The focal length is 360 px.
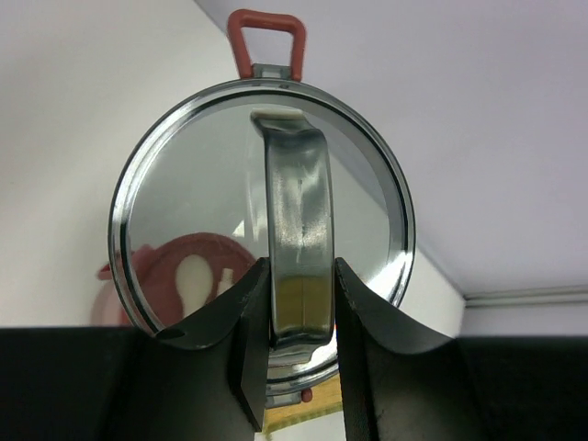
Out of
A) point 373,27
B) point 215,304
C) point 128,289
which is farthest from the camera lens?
point 373,27

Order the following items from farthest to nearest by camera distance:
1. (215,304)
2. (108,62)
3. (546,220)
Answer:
(546,220) → (108,62) → (215,304)

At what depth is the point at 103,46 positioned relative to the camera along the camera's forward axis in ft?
1.54

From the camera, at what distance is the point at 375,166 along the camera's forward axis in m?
0.18

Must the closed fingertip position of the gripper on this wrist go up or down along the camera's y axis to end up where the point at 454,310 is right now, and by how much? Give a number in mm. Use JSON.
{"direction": "down", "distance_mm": 193}

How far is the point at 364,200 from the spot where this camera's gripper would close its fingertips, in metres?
0.06

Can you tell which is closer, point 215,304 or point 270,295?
point 215,304

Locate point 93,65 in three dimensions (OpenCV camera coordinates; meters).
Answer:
(-0.264, -0.200, 0.457)

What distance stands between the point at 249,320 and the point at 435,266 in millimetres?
833

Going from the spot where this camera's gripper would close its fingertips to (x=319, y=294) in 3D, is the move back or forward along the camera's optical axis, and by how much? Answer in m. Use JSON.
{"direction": "back", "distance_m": 0.022}

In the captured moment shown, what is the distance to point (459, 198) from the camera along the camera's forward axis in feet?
2.26

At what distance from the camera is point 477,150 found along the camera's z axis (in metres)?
0.59

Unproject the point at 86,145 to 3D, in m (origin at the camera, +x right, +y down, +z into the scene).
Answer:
(-0.256, -0.091, 0.431)

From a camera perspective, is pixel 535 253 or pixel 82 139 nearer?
pixel 82 139

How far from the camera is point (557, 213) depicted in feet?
2.05

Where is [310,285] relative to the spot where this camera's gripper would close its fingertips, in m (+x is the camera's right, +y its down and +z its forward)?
(0.003, 0.003, -0.023)

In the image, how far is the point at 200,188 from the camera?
16.9 cm

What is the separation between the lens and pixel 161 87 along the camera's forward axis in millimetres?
509

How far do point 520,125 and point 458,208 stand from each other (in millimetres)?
210

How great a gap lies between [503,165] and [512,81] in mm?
153

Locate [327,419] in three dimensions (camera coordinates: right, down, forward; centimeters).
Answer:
(4.5, 30.9, 55.6)

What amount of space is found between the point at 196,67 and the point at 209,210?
463 millimetres

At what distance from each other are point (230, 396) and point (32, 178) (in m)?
0.44

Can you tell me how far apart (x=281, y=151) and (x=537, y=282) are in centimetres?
85.9

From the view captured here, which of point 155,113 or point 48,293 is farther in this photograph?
point 155,113

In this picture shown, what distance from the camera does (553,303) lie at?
77.6 cm

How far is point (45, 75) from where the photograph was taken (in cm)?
42.0
